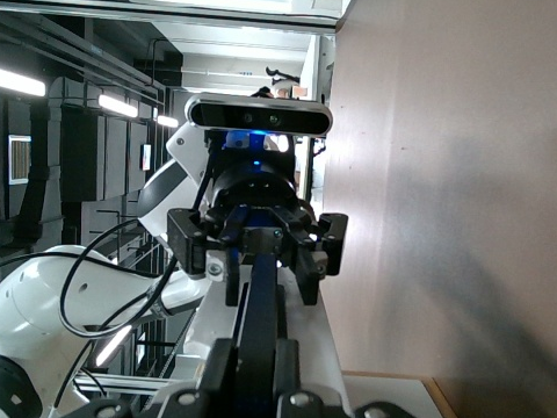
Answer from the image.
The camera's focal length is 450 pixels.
(1) In terms of distance to the camera, which is greater: the bar seen at (252,369) or the point at (515,304)?
Solution: I'd go with the point at (515,304).
(2) In terms of distance to the camera, which is greater: the point at (454,260) or the point at (510,123)?
Solution: I'd go with the point at (454,260).
(3) In terms of distance to the camera, which is greater: the point at (352,243) or the point at (407,109)?
Solution: I'd go with the point at (352,243).
(4) In terms of distance to the camera, which is greater: the point at (362,264) or the point at (131,8)?
Solution: I'd go with the point at (131,8).
(5) I'd like to know the distance between the point at (131,8) and the bar seen at (252,369).
Solution: Roughly 1.361 m.
